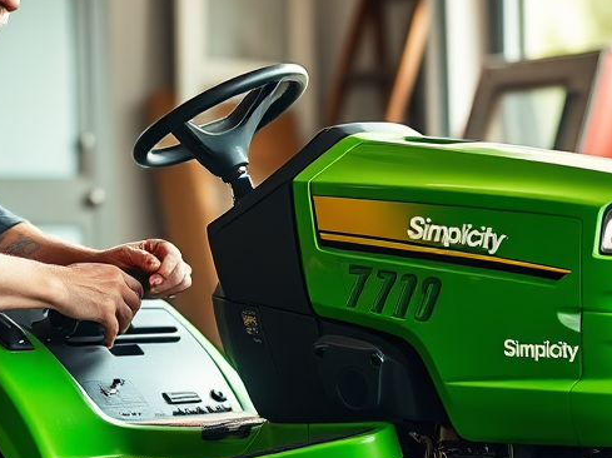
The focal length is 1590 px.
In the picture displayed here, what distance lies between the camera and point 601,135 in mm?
5389

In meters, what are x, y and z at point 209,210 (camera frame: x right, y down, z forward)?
(-0.42, -0.08, 6.95)

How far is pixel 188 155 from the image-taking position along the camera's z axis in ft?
8.24

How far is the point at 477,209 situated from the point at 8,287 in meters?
0.73

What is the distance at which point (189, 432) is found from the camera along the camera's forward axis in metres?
2.47

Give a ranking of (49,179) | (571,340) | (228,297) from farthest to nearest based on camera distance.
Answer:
(49,179) → (228,297) → (571,340)

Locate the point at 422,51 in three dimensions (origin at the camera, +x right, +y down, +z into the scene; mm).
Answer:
(518, -789, 7154)

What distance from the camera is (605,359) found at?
79.3 inches

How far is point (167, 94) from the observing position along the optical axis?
7301mm

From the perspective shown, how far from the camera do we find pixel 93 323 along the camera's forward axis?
274 centimetres

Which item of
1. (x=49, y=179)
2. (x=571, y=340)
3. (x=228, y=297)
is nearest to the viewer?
(x=571, y=340)

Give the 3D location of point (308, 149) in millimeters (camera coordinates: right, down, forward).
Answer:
(3, -117, 2345)

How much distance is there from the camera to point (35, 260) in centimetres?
262

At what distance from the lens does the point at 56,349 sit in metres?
2.68

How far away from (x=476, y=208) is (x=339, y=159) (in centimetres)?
26

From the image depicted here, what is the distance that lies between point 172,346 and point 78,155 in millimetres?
4079

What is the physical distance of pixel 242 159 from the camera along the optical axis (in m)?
2.49

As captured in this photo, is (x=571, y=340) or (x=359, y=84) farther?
(x=359, y=84)

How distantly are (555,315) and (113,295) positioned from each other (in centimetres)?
76

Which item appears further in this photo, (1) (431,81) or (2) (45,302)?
(1) (431,81)

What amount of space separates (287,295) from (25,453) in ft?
1.69

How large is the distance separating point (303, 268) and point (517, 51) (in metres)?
4.74

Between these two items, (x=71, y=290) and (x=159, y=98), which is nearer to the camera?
(x=71, y=290)
